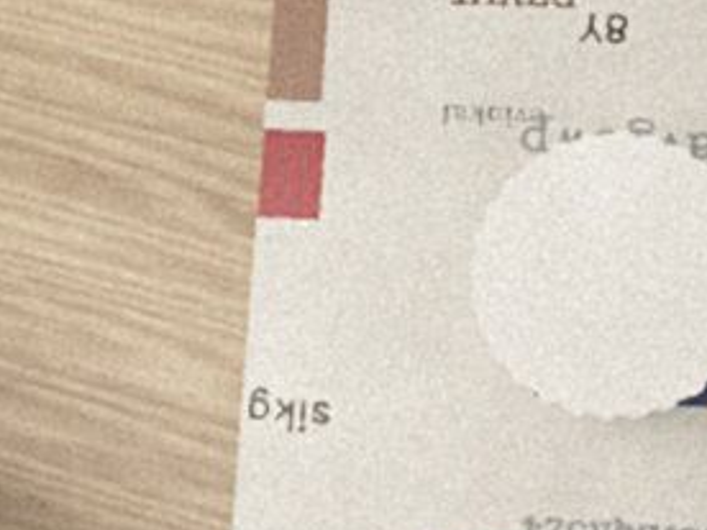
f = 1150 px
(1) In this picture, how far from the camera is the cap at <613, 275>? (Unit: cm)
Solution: The range from the camera to the cap at <613, 275> is 20.0 centimetres.
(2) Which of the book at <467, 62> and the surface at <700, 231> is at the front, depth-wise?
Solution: From the camera's viewpoint, the closer of the book at <467, 62> and the surface at <700, 231> is the surface at <700, 231>.
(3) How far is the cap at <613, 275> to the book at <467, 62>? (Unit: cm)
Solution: The estimated distance from the book at <467, 62> to the cap at <613, 275> is 6.5 centimetres.
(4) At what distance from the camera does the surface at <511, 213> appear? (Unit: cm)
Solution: The estimated depth of the surface at <511, 213> from the camera is 20.5 centimetres.
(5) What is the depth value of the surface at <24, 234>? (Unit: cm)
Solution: The surface at <24, 234> is at a depth of 29.0 centimetres.
